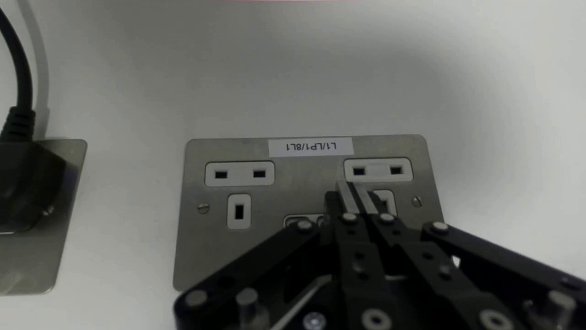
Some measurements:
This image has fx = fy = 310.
Which is nearer in depth, the white label @ x=311, y=147 or the surface at x=441, y=268?
Answer: The surface at x=441, y=268
Which is nearer in depth, the surface at x=278, y=209 or the surface at x=250, y=80?
Answer: The surface at x=278, y=209
Which is nearer in depth, the metal socket @ x=305, y=184 or the surface at x=559, y=277?
Answer: The surface at x=559, y=277
